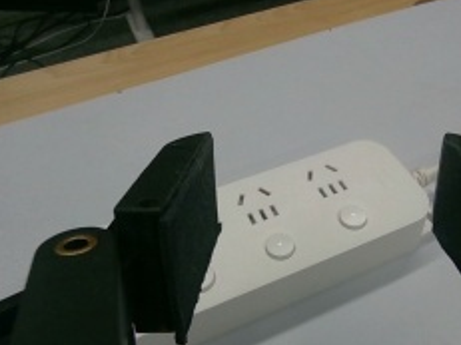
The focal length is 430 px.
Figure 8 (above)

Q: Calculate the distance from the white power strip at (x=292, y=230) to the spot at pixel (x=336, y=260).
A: approx. 2.7 cm
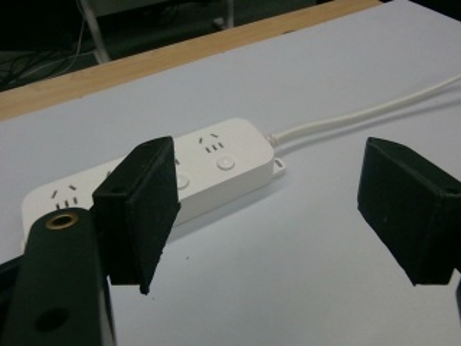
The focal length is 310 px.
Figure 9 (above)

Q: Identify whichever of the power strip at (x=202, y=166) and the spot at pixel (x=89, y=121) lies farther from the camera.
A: the spot at pixel (x=89, y=121)
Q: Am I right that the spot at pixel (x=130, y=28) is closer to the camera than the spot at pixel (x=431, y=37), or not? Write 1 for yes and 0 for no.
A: 0
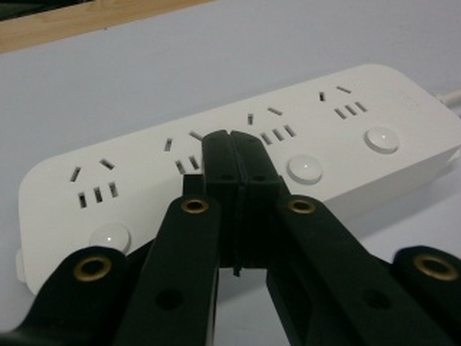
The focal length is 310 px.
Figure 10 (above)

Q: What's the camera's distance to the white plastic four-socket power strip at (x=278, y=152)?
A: approx. 14.1 cm
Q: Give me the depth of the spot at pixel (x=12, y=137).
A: approx. 18.0 cm
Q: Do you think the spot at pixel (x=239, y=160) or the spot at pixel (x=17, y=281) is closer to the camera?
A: the spot at pixel (x=239, y=160)
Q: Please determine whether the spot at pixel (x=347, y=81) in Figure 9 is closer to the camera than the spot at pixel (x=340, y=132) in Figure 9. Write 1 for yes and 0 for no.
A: 0
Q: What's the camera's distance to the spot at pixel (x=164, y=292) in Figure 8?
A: approx. 8.2 cm
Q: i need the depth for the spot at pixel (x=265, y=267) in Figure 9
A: approx. 24.0 cm
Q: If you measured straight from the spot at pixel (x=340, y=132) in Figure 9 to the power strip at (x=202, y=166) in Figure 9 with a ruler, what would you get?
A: approx. 16.9 cm
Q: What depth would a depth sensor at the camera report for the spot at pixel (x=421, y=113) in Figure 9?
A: approx. 36.0 cm
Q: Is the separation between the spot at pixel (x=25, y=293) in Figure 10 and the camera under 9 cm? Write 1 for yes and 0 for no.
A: 0
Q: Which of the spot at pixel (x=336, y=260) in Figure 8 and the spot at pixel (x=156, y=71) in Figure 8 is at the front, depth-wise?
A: the spot at pixel (x=336, y=260) in Figure 8
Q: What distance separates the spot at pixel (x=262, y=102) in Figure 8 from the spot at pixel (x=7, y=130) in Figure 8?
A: approx. 19.1 cm
